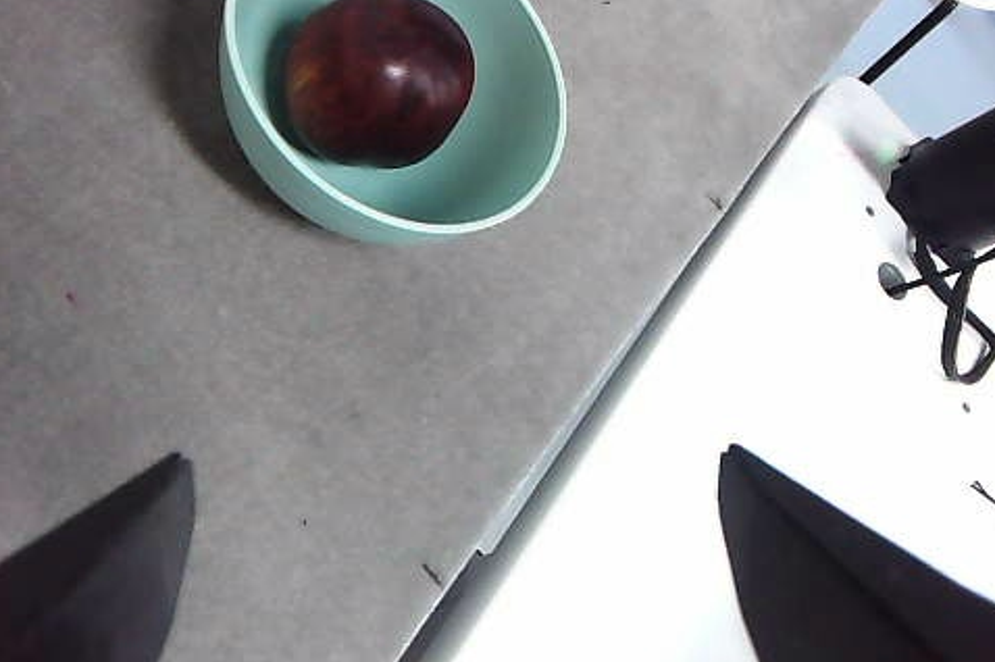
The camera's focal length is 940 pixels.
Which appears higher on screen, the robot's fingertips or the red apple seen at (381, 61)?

The red apple seen at (381, 61).

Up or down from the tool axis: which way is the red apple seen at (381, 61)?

Up.

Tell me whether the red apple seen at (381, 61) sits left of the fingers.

Yes.

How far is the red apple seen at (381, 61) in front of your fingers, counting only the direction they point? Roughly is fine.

Approx. 19 cm.

